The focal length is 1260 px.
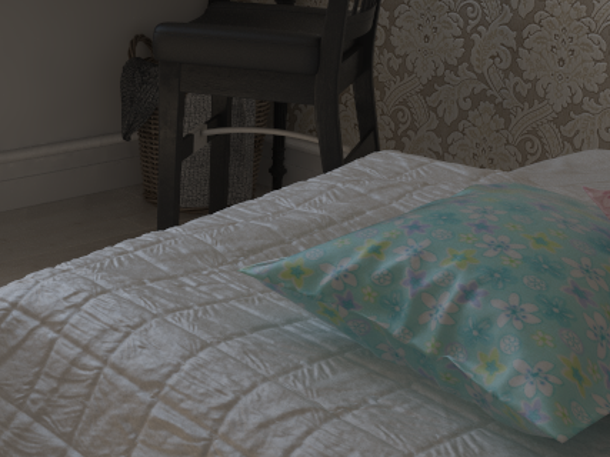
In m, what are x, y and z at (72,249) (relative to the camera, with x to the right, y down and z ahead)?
(-0.55, 0.05, 2.97)

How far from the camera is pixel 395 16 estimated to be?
10.4ft

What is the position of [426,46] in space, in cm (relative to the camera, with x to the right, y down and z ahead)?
(30, -45, 313)

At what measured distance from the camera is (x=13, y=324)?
4.34 ft

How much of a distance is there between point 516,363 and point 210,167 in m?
2.01

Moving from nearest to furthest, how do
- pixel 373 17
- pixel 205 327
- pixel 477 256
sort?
1. pixel 477 256
2. pixel 205 327
3. pixel 373 17

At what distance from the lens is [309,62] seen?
248 centimetres

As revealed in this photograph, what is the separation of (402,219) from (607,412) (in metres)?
0.27

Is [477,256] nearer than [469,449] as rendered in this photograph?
No

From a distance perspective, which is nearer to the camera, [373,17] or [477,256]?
[477,256]

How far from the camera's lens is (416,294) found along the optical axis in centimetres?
114

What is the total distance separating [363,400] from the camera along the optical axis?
1.12 metres

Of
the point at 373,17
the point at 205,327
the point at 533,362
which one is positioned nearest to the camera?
the point at 533,362

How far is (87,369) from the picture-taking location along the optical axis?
48.8 inches

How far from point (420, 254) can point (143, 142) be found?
2237 mm

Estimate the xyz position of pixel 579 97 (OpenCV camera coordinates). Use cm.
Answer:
(60, -29, 288)

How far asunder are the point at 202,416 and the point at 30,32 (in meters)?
2.20

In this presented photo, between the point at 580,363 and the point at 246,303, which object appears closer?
the point at 580,363

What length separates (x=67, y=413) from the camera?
1.24m

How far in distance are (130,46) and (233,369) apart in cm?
228

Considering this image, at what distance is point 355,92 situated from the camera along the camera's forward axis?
2891 mm

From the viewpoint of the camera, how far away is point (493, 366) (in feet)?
3.51

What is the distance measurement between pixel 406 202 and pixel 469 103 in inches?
61.1
